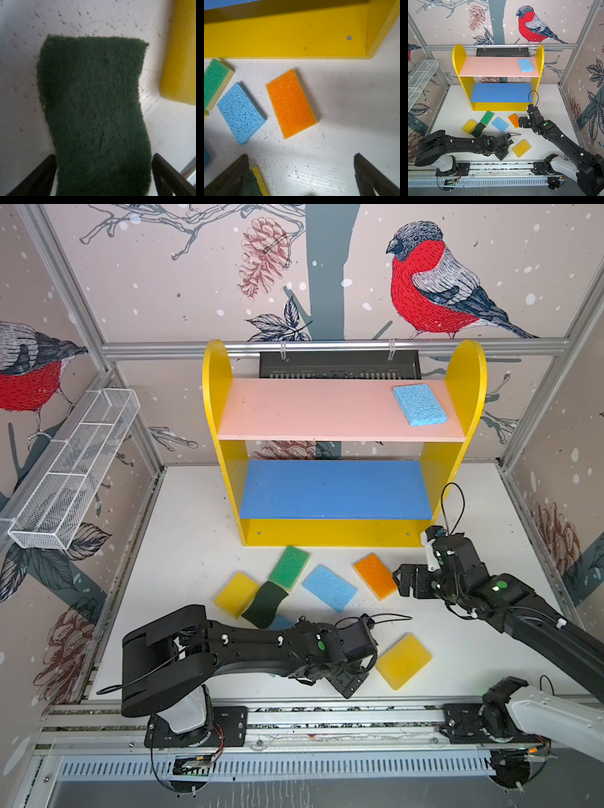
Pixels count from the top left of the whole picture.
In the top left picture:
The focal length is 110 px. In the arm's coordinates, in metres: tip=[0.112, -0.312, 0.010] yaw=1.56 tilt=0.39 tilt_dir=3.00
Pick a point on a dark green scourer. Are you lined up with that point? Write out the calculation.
Dark green scourer: at (92, 94)
Going straight down, the gripper lands at: (102, 159)
Gap right in the picture ≈ -0.007 m
Gap up in the picture ≈ 0.053 m
Picture right, in the arm's axes = (cos(yaw), sin(yaw)) = (cos(1.56), sin(1.56)) = (0.011, 1.000)
Picture up, in the arm's axes = (-sin(yaw), cos(yaw)) = (-1.000, 0.011)
Move = gap right × picture right + gap up × picture up = -0.007 × (0.011, 1.000) + 0.053 × (-1.000, 0.011) = (-0.053, -0.006) m
Target = tip + move = (0.112, -0.312) + (-0.053, -0.006) = (0.059, -0.318) m
Length of the move = √((-0.053)² + (-0.006)²) = 0.053 m
Lined up (within 0.02 m)? 0.053 ≥ 0.02, so no
